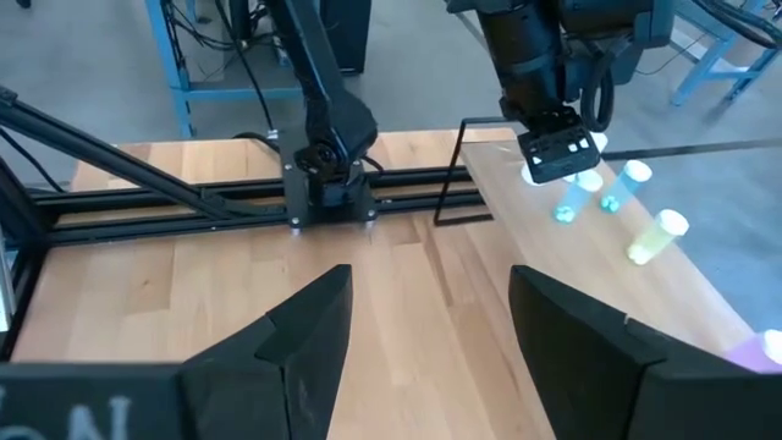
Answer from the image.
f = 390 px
- If I wanted my jaws lined up with the white cap at [668, 219], how far would I slide sideways?
- It comes to 0.261 m to the right.
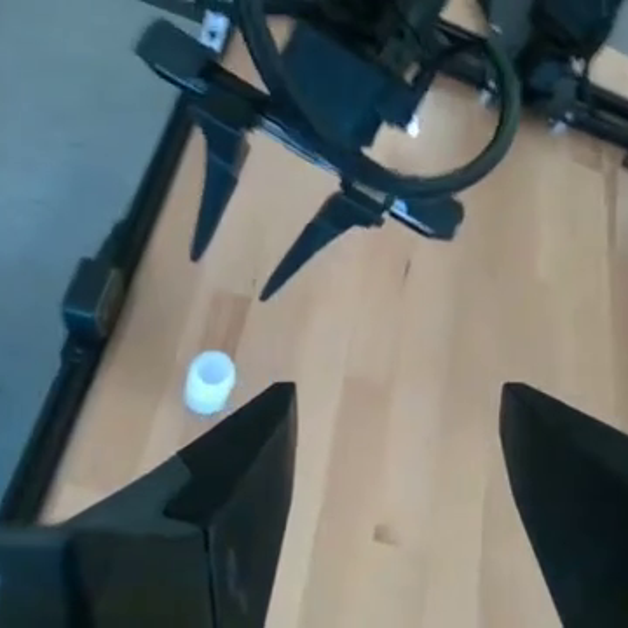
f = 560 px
- If I wanted my jaws lined up with the white cap at [211, 372], how far would I slide sideways?
- It comes to 0.100 m to the left.
